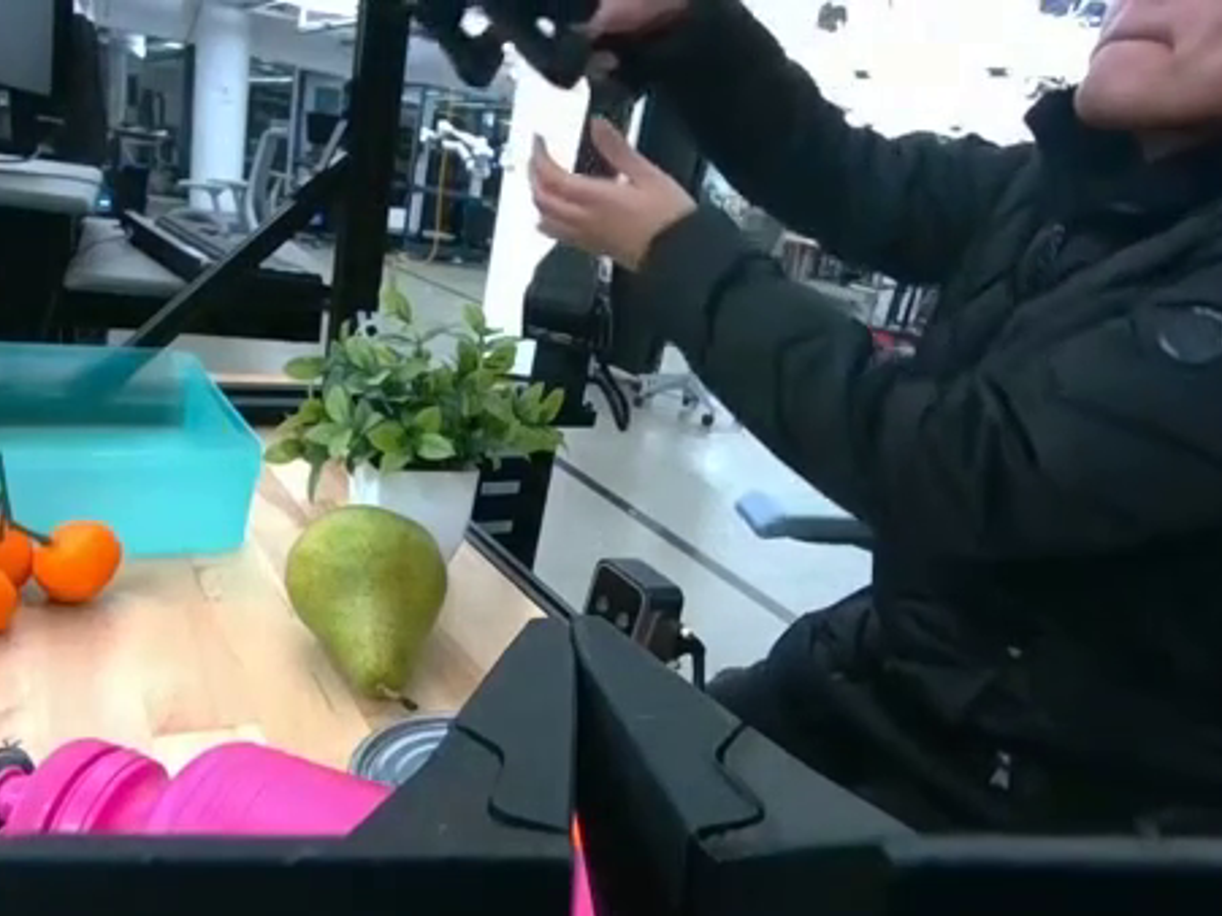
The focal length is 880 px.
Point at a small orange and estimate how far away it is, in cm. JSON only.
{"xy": [77, 565], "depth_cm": 43.6}
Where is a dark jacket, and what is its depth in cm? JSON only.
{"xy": [1087, 462], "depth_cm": 43.6}
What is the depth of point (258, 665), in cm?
42.1
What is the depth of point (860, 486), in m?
0.494
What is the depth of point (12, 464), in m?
0.450
